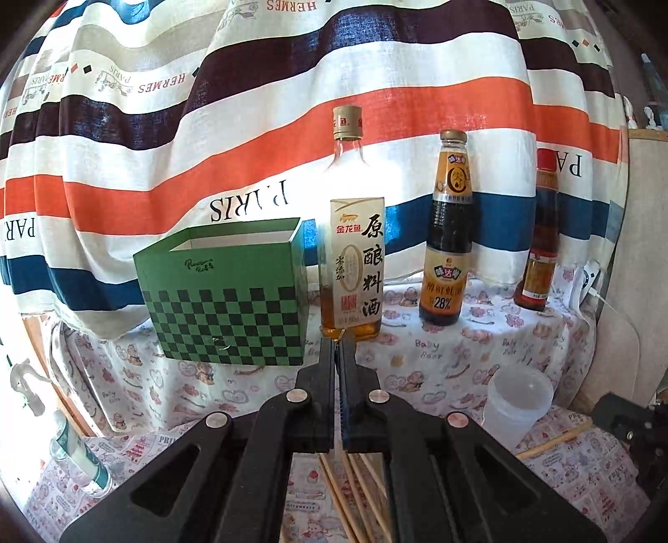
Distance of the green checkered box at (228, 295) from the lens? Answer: approximately 22.4 cm
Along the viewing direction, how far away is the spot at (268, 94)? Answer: approximately 24.6 cm
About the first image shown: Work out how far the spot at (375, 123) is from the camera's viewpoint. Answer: approximately 24.9 cm
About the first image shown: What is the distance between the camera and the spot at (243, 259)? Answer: approximately 21.2 cm
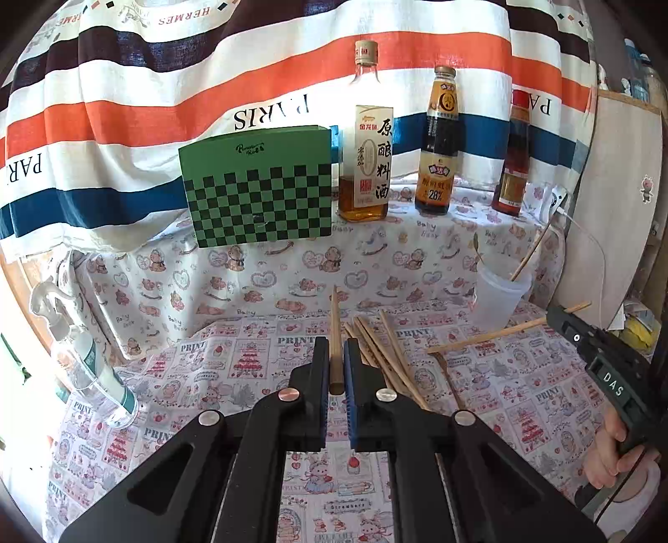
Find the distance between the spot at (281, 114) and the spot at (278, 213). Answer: approximately 16.9 cm
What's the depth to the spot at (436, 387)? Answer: approximately 29.0 cm
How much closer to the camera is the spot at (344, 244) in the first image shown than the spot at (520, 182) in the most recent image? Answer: 11.5 cm
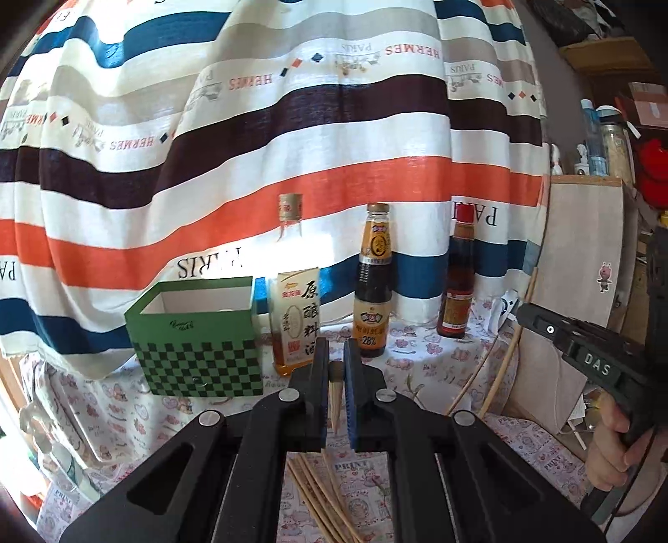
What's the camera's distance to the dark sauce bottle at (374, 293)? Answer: approximately 38.3 cm
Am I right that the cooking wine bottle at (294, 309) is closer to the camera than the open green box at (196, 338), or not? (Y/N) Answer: N
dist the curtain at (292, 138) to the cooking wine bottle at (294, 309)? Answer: approximately 23.2 cm
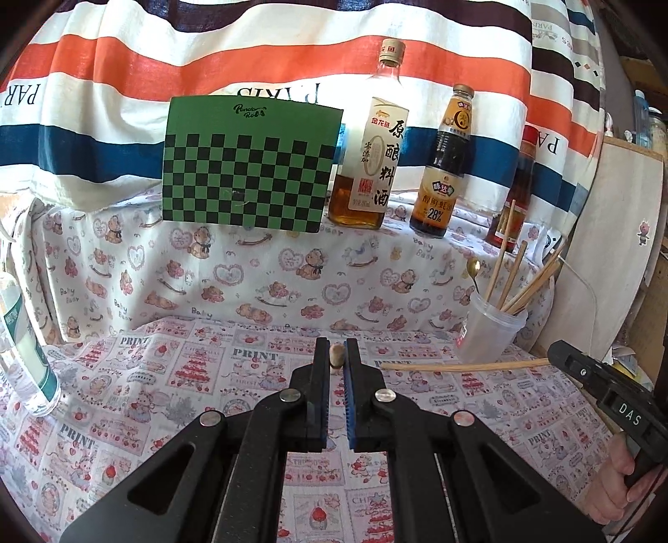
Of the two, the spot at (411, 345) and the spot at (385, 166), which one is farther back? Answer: the spot at (411, 345)
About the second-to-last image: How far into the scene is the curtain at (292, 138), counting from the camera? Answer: approximately 30.8 cm
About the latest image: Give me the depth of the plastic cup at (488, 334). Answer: approximately 30.0 cm
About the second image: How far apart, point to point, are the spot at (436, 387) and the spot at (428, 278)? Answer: approximately 18.4 cm
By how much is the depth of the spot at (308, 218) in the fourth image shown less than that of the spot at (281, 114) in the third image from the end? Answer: 6.0 cm
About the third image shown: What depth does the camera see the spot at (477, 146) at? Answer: approximately 36.2 cm
